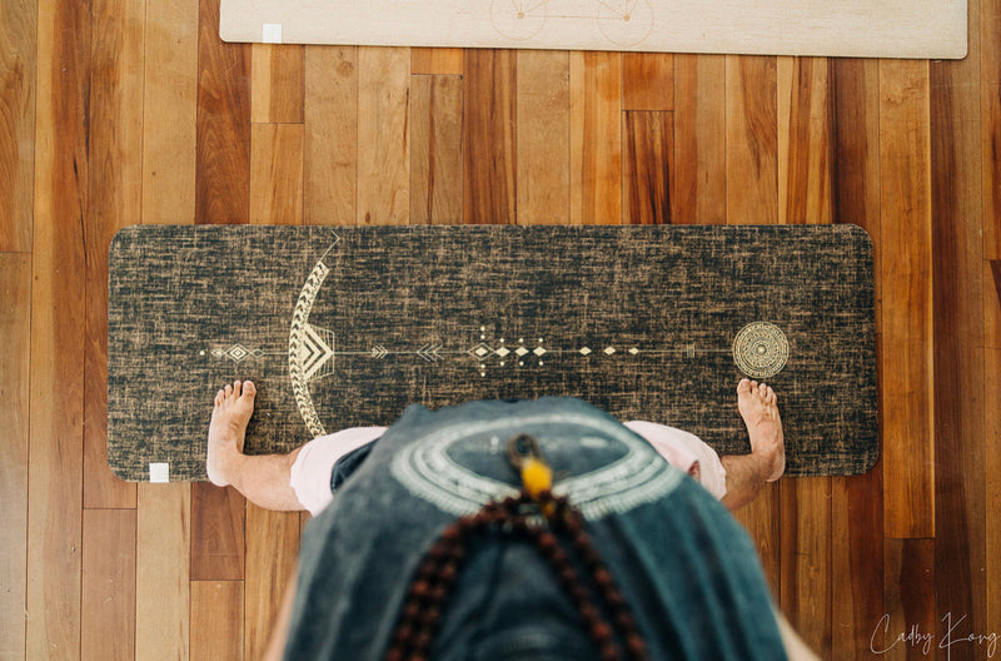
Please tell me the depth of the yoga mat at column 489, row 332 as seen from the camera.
164.0 centimeters.
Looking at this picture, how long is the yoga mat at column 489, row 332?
Best guess, 181.0 centimeters.
